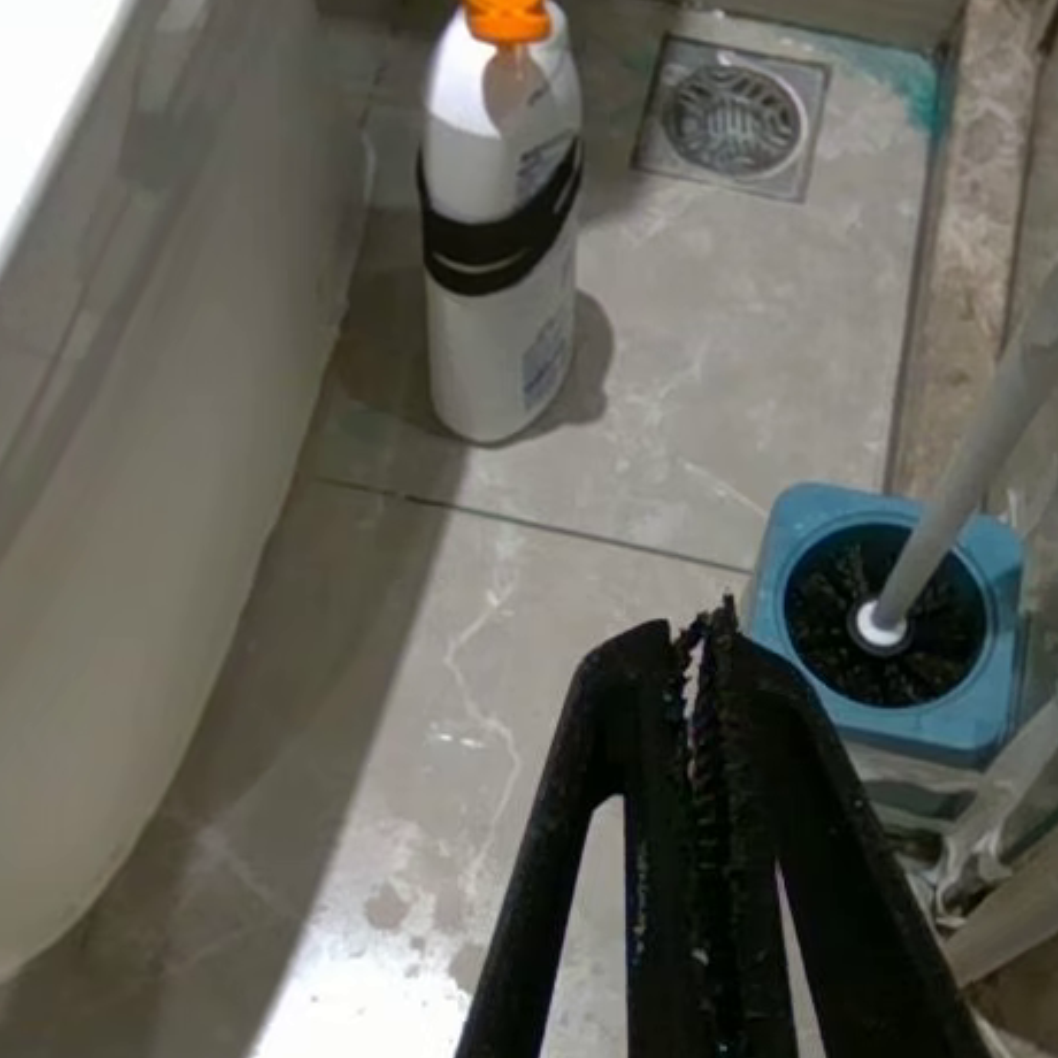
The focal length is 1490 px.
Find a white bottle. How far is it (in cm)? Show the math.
Position in the image: (497, 194)
Edge pixels: (419, 194), (575, 201)
Apparent size = √((575 − 419)² + (201 − 194)²) = 156 px
True size ≈ 6.7 cm
Depth = focal length × true size / apparent size = 1490 × 6.7 / 156 = 64.0 cm
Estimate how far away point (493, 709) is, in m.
0.731
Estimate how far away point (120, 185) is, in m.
0.397
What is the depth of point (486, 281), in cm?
65.1
